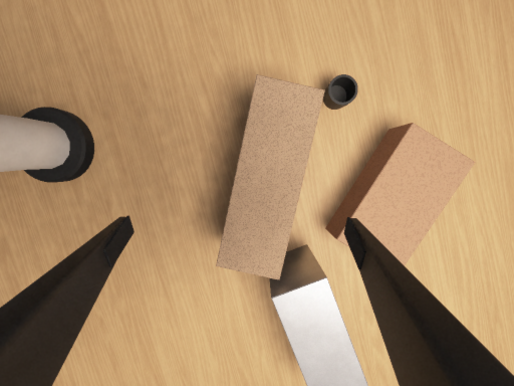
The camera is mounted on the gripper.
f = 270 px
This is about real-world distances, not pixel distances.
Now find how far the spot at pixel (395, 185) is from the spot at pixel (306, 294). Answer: 14.9 cm
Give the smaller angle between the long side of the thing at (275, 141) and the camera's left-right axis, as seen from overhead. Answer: 77°
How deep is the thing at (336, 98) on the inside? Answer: 2.8 cm
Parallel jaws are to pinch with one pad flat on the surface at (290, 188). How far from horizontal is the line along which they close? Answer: 90°
